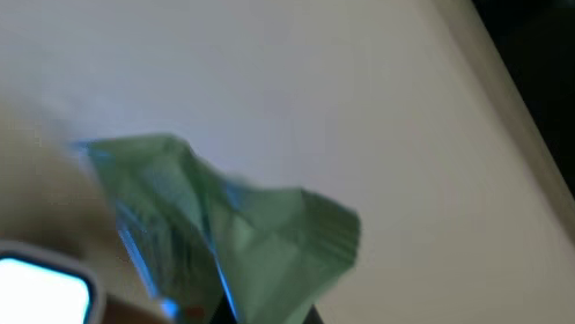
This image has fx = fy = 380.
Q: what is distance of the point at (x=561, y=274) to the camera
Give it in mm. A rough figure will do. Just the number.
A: 406
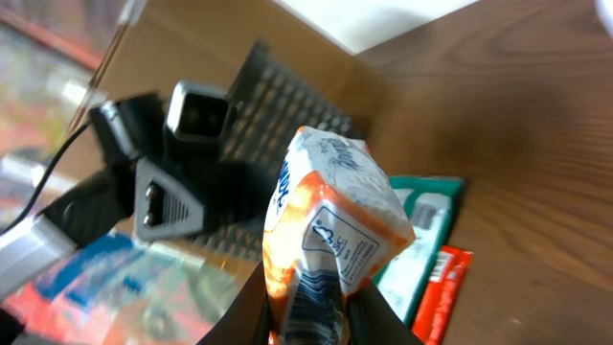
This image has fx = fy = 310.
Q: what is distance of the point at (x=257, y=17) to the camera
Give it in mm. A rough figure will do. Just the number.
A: 907
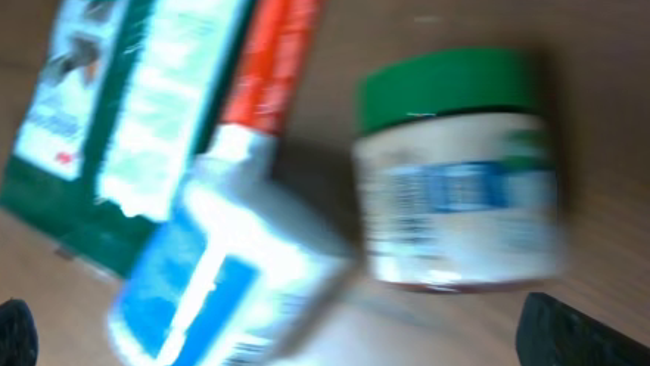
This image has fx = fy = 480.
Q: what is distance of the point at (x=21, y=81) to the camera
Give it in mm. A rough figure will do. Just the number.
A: 308
